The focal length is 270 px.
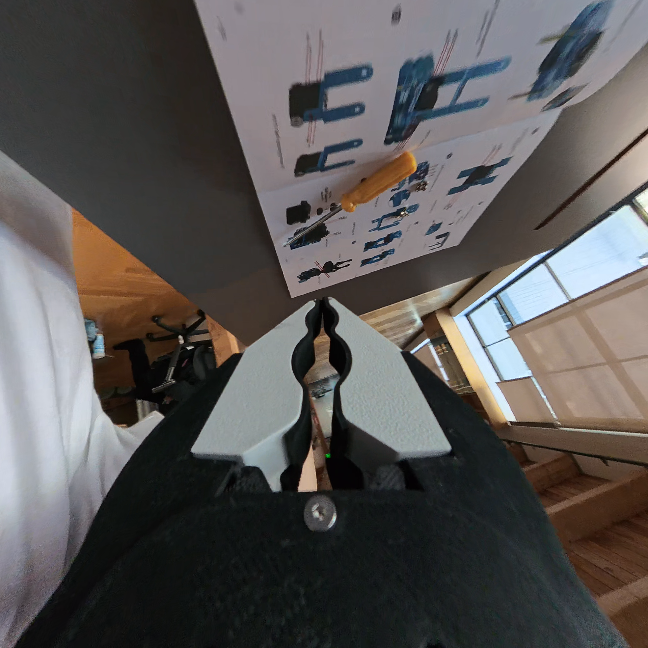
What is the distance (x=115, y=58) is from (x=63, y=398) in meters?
0.249

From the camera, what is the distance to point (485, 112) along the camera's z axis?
0.674 feet

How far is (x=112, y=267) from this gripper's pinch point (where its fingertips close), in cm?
222.3

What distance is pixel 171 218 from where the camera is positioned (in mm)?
217

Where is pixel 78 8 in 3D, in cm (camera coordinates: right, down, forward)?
(-9.9, -12.8, 11.0)

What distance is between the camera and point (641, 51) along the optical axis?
0.218 meters

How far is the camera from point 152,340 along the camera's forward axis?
2.831 metres

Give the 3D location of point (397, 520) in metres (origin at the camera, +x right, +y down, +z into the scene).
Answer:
(0.013, 0.035, 0.049)

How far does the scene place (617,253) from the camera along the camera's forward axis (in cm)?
310.1

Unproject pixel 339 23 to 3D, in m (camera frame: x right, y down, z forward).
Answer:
(0.007, -0.148, 0.134)

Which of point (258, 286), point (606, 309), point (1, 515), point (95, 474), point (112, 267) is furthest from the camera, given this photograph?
point (606, 309)

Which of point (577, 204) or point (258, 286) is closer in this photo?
point (258, 286)

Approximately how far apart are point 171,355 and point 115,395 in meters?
0.624

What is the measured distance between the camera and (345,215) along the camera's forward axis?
0.928 feet

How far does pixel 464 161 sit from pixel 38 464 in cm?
43.6

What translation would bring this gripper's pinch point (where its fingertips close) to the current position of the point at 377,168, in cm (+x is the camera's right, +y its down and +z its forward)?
(4.8, -12.2, 8.5)

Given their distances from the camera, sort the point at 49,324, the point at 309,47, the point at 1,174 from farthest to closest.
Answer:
the point at 49,324 → the point at 1,174 → the point at 309,47

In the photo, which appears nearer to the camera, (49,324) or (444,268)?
(49,324)

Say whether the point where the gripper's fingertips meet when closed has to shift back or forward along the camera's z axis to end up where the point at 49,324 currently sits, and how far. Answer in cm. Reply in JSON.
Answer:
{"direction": "forward", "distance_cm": 7.6}

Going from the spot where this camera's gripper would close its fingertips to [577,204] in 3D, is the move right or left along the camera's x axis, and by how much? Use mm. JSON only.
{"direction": "right", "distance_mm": 432}

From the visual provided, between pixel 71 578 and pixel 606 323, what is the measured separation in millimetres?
4693

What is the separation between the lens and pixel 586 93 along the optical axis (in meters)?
0.221

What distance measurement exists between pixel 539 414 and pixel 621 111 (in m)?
5.981

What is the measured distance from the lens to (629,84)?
9.77 inches

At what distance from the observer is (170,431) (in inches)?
2.72

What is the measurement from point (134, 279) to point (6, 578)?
225.1cm

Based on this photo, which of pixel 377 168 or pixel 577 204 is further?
pixel 577 204
